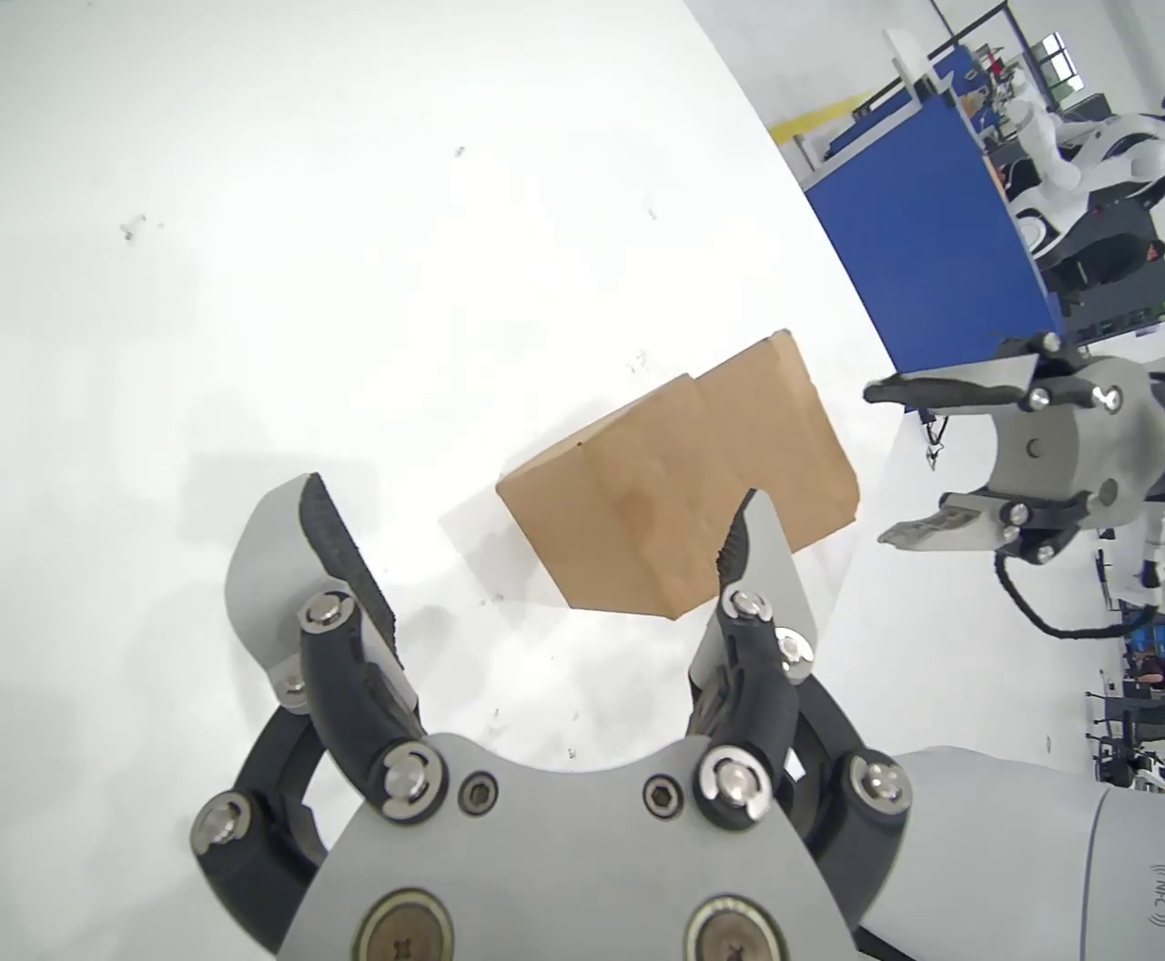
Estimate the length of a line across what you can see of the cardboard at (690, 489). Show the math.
True size ≈ 14.3 cm
Opposite edges: (547, 568), (825, 416)
Apparent size = √((825 - 547)² + (568 - 416)²) = 317 px
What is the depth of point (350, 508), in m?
0.19
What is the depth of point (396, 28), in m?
0.24
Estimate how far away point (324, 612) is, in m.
0.07
